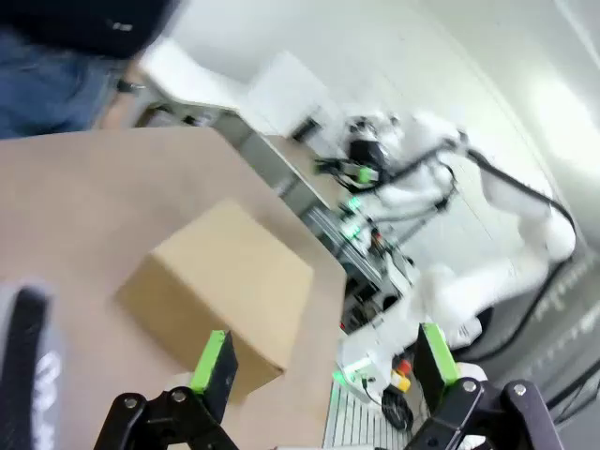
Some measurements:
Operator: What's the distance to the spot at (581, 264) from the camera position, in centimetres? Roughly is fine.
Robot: It's roughly 263cm from the lens.
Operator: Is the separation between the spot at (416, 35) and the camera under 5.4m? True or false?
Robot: true
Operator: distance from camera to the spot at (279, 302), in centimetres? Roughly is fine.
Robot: Looks like 42cm.
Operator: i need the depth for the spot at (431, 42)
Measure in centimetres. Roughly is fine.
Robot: The spot at (431, 42) sits about 274cm away.
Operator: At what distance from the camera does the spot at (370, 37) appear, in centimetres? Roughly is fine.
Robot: The camera is 279cm from the spot at (370, 37).
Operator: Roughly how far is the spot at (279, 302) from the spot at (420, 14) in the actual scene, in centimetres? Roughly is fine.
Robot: About 333cm, straight-line.
